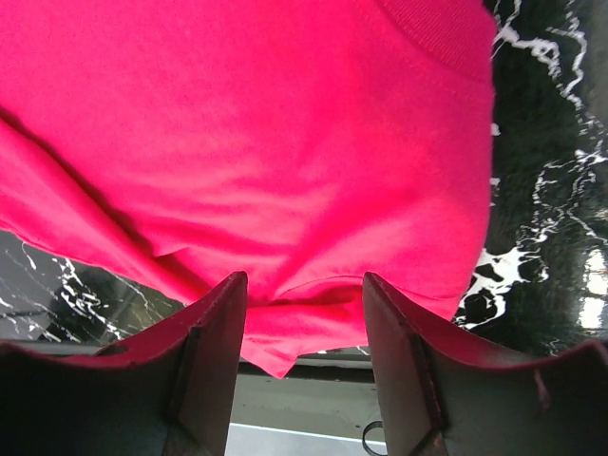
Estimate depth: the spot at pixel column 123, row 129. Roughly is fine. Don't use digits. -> Twenty centimetres.
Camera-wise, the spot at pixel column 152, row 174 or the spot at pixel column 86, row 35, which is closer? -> The spot at pixel column 86, row 35.
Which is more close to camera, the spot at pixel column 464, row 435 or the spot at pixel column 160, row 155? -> The spot at pixel column 464, row 435.
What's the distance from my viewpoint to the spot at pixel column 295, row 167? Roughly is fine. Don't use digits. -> Nineteen centimetres.
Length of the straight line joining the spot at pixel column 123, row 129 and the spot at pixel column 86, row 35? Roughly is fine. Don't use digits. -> Five centimetres.
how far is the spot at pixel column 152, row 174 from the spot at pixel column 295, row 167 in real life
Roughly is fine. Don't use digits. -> Nine centimetres.
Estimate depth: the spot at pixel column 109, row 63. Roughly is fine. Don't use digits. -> Eighteen centimetres.
